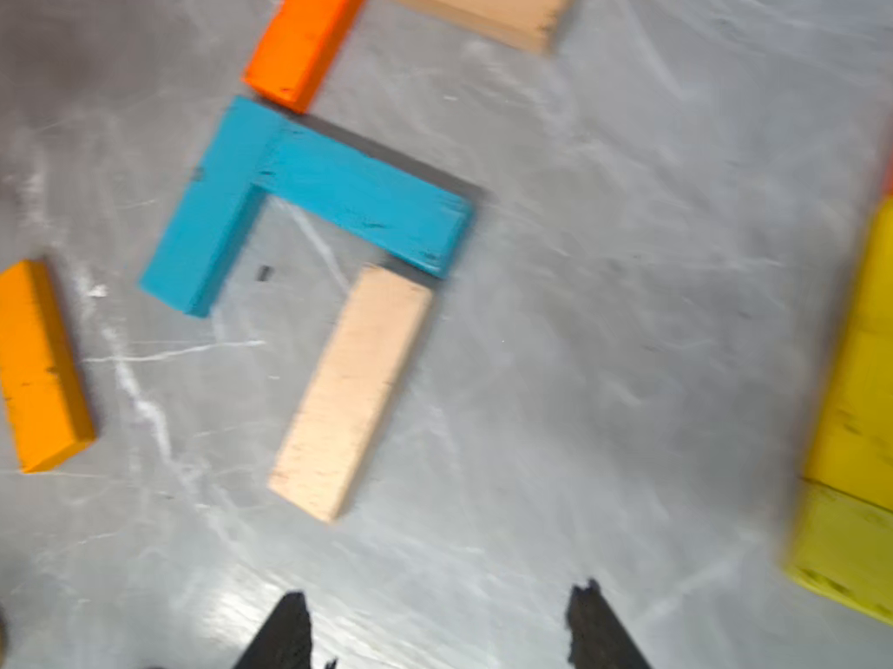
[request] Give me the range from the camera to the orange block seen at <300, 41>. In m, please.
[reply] 0.256
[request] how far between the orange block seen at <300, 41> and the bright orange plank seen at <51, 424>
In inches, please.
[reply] 7.4
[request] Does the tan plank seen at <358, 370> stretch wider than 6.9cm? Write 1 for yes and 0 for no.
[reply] 0
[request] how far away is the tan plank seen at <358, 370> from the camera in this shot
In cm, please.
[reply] 22.2
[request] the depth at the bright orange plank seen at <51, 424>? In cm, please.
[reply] 24.9
